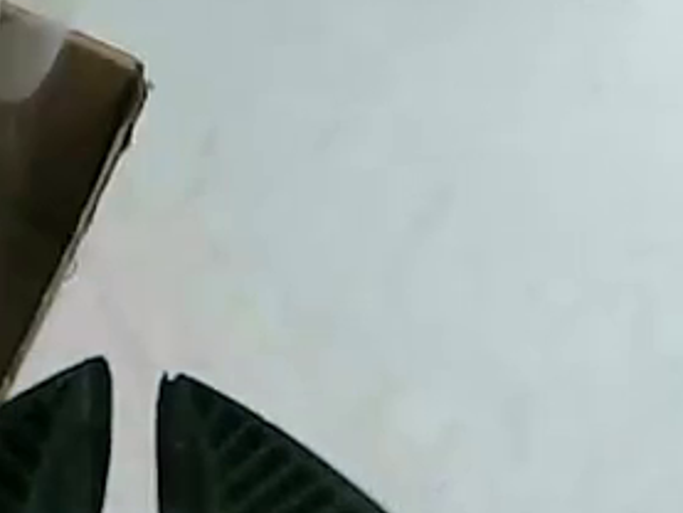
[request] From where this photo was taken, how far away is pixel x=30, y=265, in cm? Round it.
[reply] Around 22 cm.
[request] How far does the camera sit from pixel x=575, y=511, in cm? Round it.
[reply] 24 cm or so.
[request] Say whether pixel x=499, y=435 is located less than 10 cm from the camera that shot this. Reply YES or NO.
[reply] NO
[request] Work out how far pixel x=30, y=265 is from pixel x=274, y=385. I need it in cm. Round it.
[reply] That's roughly 6 cm.
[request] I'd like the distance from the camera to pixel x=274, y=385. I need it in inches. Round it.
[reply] Depth: 9 in.
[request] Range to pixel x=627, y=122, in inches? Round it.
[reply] Somewhere near 13 in.
